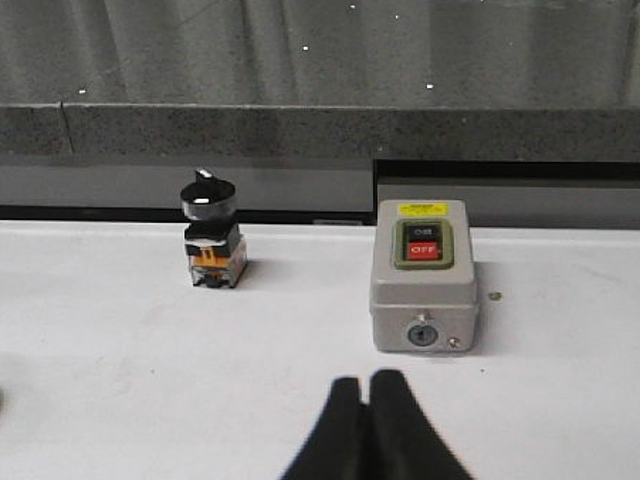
Question: Give the depth of the surface at (x=81, y=315) relative to the camera. Answer in meters. Reply in plain English.
Answer: Its depth is about 0.451 m.

Question: Give the depth of the surface at (x=290, y=398) relative to the camera. Answer in meters. Reply in plain English.
Answer: Its depth is about 0.371 m.

Question: Give the depth of the surface at (x=236, y=378) relative to the camera. Answer in meters. Reply in plain English.
Answer: Its depth is about 0.388 m.

Question: Give the depth of the surface at (x=407, y=421) relative to the camera. Answer in meters. Reply in plain English.
Answer: Its depth is about 0.094 m.

